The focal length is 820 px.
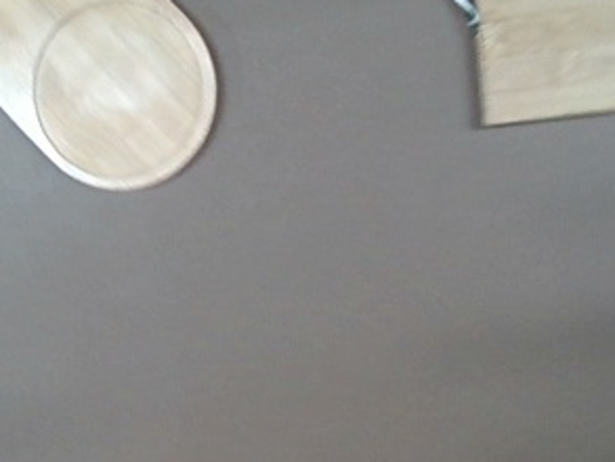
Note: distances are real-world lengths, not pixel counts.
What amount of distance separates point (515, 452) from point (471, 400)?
0.05 metres

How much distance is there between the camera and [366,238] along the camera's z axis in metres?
0.57

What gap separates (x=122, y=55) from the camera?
1.824 feet

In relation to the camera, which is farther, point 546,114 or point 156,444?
point 156,444

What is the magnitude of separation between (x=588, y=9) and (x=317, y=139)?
18.8 cm

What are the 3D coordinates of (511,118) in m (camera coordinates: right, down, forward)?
(0.131, -0.072, 0.545)

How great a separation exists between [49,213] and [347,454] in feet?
0.92

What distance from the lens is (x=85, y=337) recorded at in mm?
587

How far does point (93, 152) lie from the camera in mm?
563

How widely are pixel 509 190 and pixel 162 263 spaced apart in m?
0.24

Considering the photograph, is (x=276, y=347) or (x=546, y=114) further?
(x=276, y=347)

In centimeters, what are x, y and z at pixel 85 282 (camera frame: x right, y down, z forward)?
(-16.3, 3.8, 58.3)

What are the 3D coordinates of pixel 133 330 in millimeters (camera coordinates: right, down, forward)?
(-128, 73, 585)

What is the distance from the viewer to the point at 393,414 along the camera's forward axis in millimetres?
584

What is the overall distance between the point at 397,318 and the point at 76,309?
0.23m

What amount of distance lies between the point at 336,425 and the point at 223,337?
0.342 feet

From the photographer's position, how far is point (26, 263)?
1.914 ft

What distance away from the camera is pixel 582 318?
57.3cm

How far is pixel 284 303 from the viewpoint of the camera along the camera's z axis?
579 millimetres

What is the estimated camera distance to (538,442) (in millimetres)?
583
